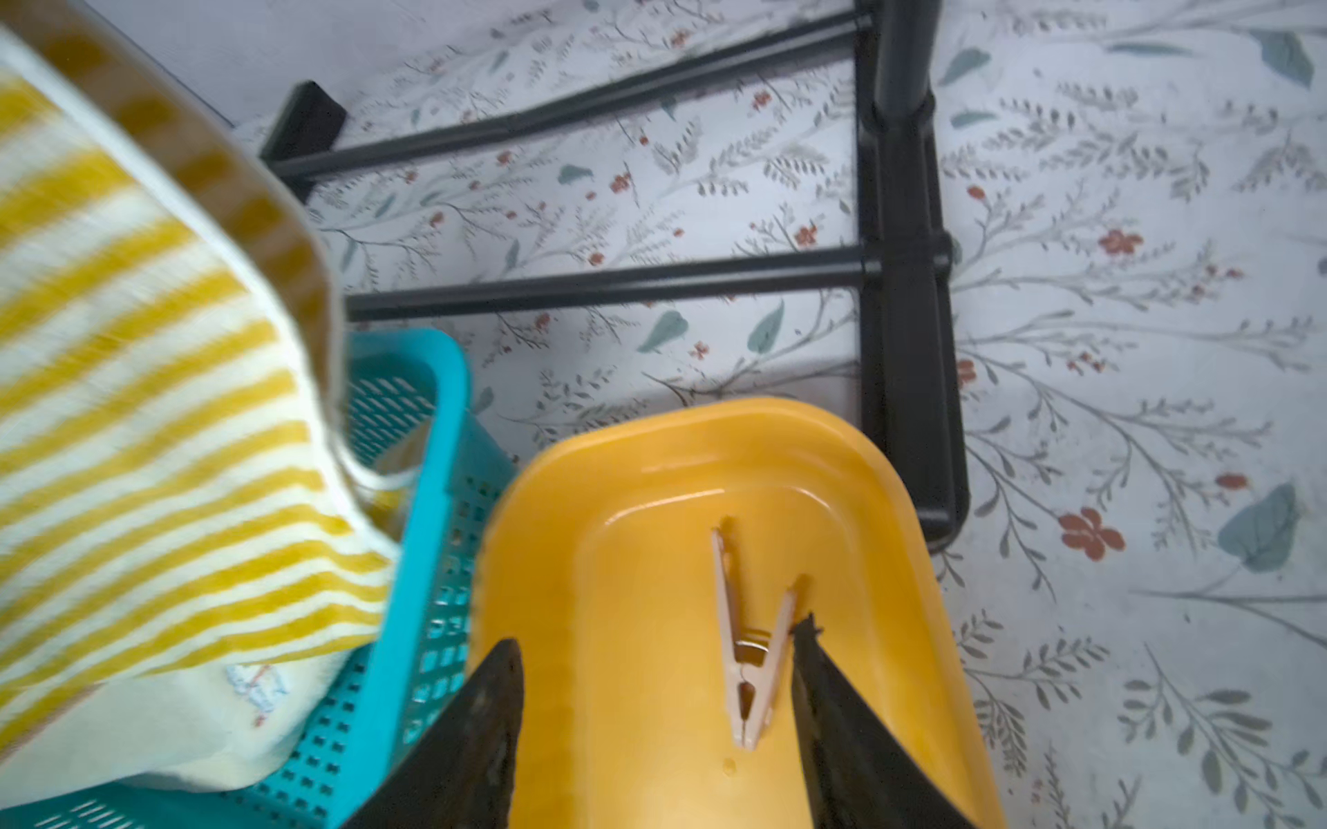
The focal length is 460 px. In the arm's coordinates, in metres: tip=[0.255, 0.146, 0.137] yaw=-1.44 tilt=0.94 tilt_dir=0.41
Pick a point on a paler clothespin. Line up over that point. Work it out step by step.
Paler clothespin: at (748, 675)
Where the gripper would land: (761, 652)
Gap right in the picture ≈ -0.005 m
Gap up in the picture ≈ -0.008 m
Picture right, in the arm's axes = (cos(yaw), sin(yaw)) = (cos(-1.44), sin(-1.44)) = (0.130, -0.991)
Picture up, in the arm's axes = (-sin(yaw), cos(yaw)) = (0.991, 0.130)
Move = gap right × picture right + gap up × picture up = -0.005 × (0.130, -0.991) + (-0.008) × (0.991, 0.130) = (-0.009, 0.004) m
New position = tip + move = (0.255, 0.146) + (-0.009, 0.004) = (0.246, 0.150) m
Length of the move = √((-0.009)² + 0.004²) = 0.010 m
Lined up to begin with (within 0.02 m)? 0.010 < 0.02, so yes
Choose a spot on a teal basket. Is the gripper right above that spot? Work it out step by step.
Teal basket: at (398, 683)
Where the gripper would land: (761, 652)
Gap right in the picture ≈ -0.092 m
Gap up in the picture ≈ -0.007 m
Picture right, in the arm's axes = (cos(yaw), sin(yaw)) = (cos(-1.44), sin(-1.44)) = (0.130, -0.991)
Picture up, in the arm's axes = (-sin(yaw), cos(yaw)) = (0.991, 0.130)
Move = gap right × picture right + gap up × picture up = -0.092 × (0.130, -0.991) + (-0.007) × (0.991, 0.130) = (-0.019, 0.090) m
New position = tip + move = (0.255, 0.146) + (-0.019, 0.090) = (0.236, 0.236) m
Length of the move = √((-0.019)² + 0.090²) = 0.092 m
Lined up (within 0.02 m)? 0.092 ≥ 0.02, so no
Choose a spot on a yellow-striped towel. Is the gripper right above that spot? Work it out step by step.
Yellow-striped towel: at (191, 545)
Where the gripper would land: (761, 652)
Gap right in the picture ≈ -0.205 m
Gap up in the picture ≈ 0.035 m
Picture right, in the arm's axes = (cos(yaw), sin(yaw)) = (cos(-1.44), sin(-1.44)) = (0.130, -0.991)
Picture up, in the arm's axes = (-sin(yaw), cos(yaw)) = (0.991, 0.130)
Move = gap right × picture right + gap up × picture up = -0.205 × (0.130, -0.991) + 0.035 × (0.991, 0.130) = (0.008, 0.208) m
New position = tip + move = (0.255, 0.146) + (0.008, 0.208) = (0.263, 0.354) m
Length of the move = √(0.008² + 0.208²) = 0.208 m
Lined up (within 0.02 m)? 0.208 ≥ 0.02, so no
